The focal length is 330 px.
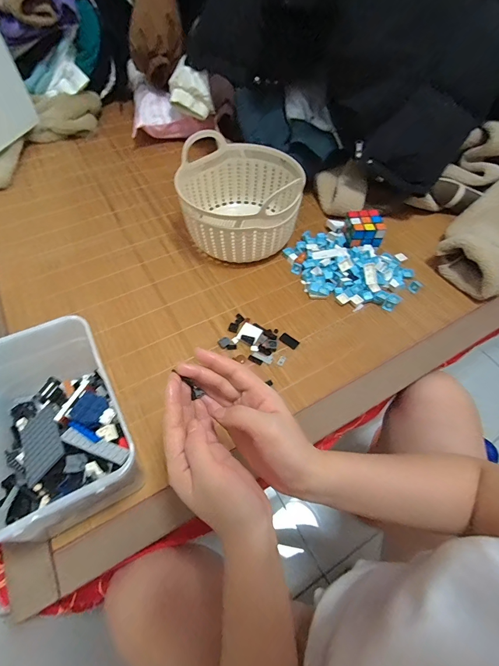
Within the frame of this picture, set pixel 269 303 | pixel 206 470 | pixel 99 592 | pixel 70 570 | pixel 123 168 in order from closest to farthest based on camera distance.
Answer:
pixel 206 470
pixel 70 570
pixel 99 592
pixel 269 303
pixel 123 168

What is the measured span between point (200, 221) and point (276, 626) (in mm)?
531

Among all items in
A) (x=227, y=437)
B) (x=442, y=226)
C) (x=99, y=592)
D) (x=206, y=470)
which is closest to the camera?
(x=206, y=470)

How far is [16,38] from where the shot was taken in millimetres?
747

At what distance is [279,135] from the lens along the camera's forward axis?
0.700 metres

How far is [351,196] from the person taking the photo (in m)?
0.705

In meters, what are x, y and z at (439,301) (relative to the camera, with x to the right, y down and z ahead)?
(0.342, -0.056, 0.594)

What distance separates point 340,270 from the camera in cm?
61.2

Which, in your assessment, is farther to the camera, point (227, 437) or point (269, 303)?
point (269, 303)

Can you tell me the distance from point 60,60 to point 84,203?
434mm

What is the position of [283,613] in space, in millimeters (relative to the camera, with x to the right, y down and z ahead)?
(30, 243, 287)

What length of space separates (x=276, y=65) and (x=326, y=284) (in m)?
0.424

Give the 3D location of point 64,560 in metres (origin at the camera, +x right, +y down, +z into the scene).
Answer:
(-0.208, 0.256, 0.372)

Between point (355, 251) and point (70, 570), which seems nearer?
point (70, 570)

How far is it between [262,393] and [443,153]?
767 millimetres

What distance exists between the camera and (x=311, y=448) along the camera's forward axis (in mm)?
299

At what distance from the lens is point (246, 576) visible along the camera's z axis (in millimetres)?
275

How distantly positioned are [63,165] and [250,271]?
58.9cm

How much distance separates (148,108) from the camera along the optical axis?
839mm

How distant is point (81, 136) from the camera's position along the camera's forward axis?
0.882m

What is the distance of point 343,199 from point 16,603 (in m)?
0.812

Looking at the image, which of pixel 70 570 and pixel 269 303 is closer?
pixel 70 570

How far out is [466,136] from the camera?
692 mm
